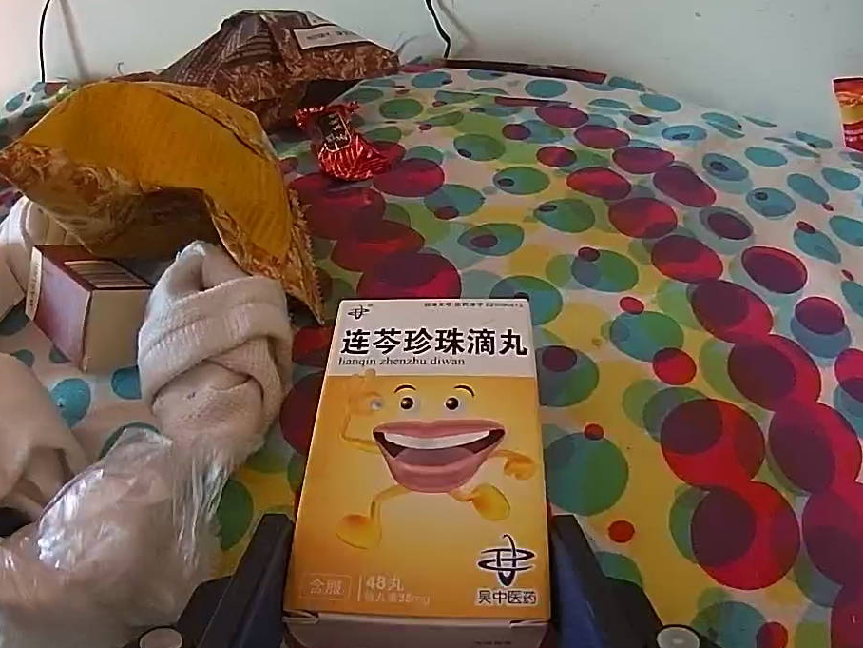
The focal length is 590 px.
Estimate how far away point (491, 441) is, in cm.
12.2
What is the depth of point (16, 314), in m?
0.21
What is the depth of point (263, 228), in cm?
17.6
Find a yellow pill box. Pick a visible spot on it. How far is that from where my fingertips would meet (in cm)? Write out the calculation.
Where the fingertips would meet: at (423, 540), depth ~ 12.9 cm
Yellow pill box: at (421, 467), depth ~ 11.9 cm
Forward = object depth - fingertip depth = 11.9 - 12.9 = -1.0 cm
Right of the fingertips ~ -0.1 cm
Down from the fingertips ~ -1.9 cm
Straight-line distance = sqrt(forward**2 + right**2 + down**2) = sqrt((-1.0)**2 + (-0.1)**2 + (-1.9)**2) = 2.1 cm
